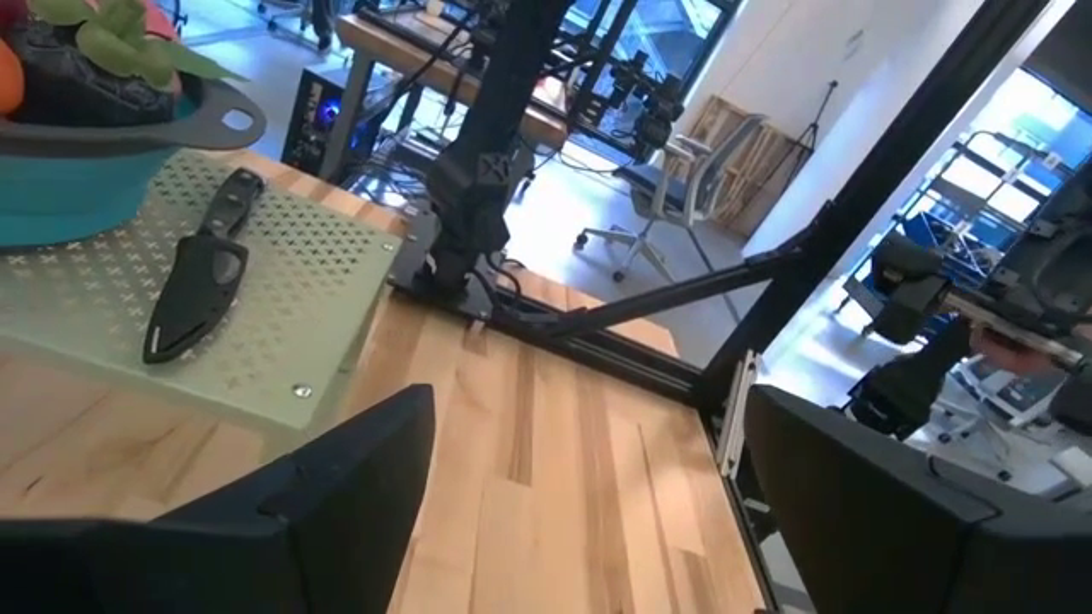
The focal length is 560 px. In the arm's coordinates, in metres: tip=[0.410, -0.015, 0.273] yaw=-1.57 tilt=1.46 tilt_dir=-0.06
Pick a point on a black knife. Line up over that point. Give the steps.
Black knife: pixel (210, 256)
Where the gripper would land: below the picture
Gap right in the picture: about -0.158 m
Gap up in the picture: about 0.188 m
Picture right, in the arm's axes = (cos(yaw), sin(yaw)) = (cos(-1.57), sin(-1.57)) = (0.001, -1.000)
Picture up, in the arm's axes = (-sin(yaw), cos(yaw)) = (1.000, 0.001)
Move = gap right * picture right + gap up * picture up = -0.158 * (0.001, -1.000) + 0.188 * (1.000, 0.001) = (0.188, 0.158) m
New position = tip + move = (0.410, -0.015) + (0.188, 0.158) = (0.598, 0.143) m
Distance to move = sqrt(0.188^2 + 0.158^2) = 0.246 m
Lined up already (within 0.02 m)? 0.246 >= 0.02, so no
